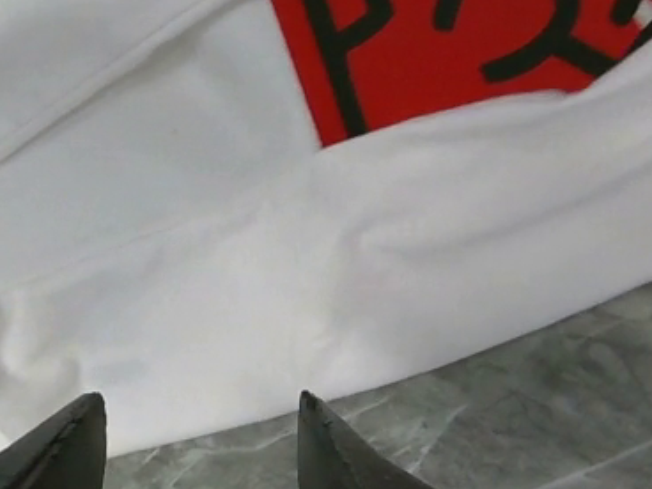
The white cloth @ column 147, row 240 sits 26.2 centimetres from the camera.
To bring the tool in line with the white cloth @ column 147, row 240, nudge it left.
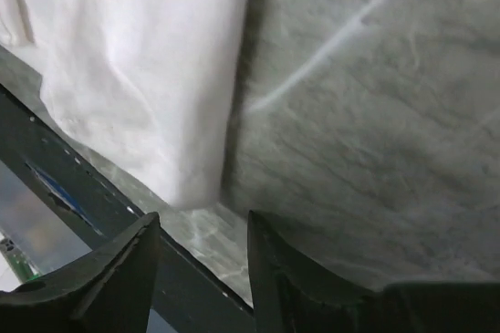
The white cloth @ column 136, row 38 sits 11.3 centimetres from the camera.
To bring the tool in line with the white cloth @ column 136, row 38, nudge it left.
